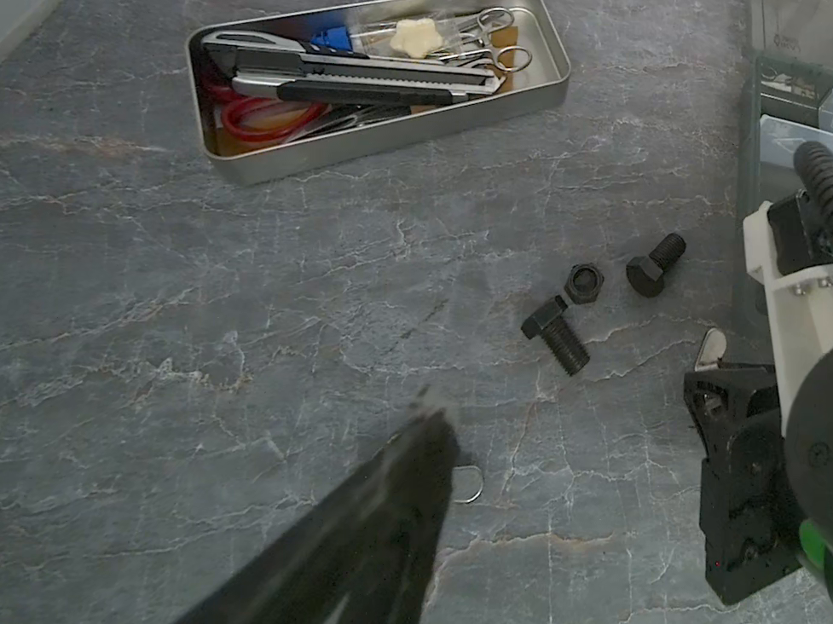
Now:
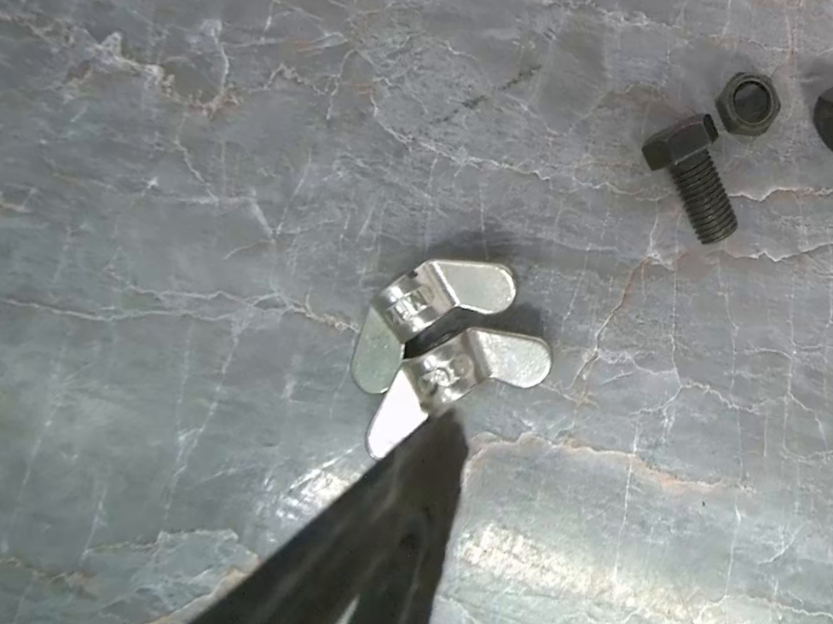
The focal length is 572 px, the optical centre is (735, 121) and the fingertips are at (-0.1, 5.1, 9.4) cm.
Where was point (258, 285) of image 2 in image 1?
[277, 493]
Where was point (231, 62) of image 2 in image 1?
[246, 355]
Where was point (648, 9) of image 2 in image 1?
[511, 245]
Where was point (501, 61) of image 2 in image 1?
[422, 304]
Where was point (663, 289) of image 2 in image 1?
[551, 416]
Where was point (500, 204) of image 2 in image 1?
[434, 393]
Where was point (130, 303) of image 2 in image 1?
[190, 532]
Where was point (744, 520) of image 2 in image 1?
[634, 555]
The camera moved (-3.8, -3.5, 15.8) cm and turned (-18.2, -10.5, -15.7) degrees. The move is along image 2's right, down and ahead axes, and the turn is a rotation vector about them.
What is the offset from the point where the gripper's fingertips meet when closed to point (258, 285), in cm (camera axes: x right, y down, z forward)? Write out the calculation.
Match in image 1: (277, 493)
Lens distortion: small
Corrected for the turn = (277, 493) rotated by (18.2, 10.5, 15.7) degrees = (420, 156)
Parallax in x = 420 − 258 = 162 px
Pixels from centre = 420 − 735 = -315 px
Depth = (focal length × move right − pixels from centre × move ahead) / parallax = (572 × (-3.8) − (-315) × 15.8) / 162 = (-2173.6 − (-4977)) / 162 = 2803.4 / 162 = 17.3 cm
Right of the camera ≈ -14.5 cm
Down from the camera ≈ 4.6 cm
Offset = (right, down, depth) − fingertips = (-14.5, 4.6, 17.3) − (-0.1, 5.1, 9.4) = (-14.4, -0.5, 7.9) cm
Between the fingers? no
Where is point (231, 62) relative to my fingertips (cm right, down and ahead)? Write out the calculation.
Match in image 1: (246, 355)
Lens distortion: small
Corrected for the turn = (246, 355) rotated by (18.2, 10.5, 15.7) degrees = (404, 44)
Parallax in x = 404 − 231 = 173 px
Pixels from centre = 404 − 735 = -331 px
Depth = (focal length × move right − pixels from centre × move ahead) / parallax = (572 × (-3.8) − (-331) × 15.8) / 173 = (-2173.6 − (-5229.8)) / 173 = 3056.2 / 173 = 17.7 cm
Right of the camera ≈ -15.7 cm
Down from the camera ≈ -1.7 cm
Offset = (right, down, depth) − fingertips = (-15.7, -1.7, 17.7) − (-0.1, 5.1, 9.4) = (-15.6, -6.8, 8.3) cm
Between the fingers? no
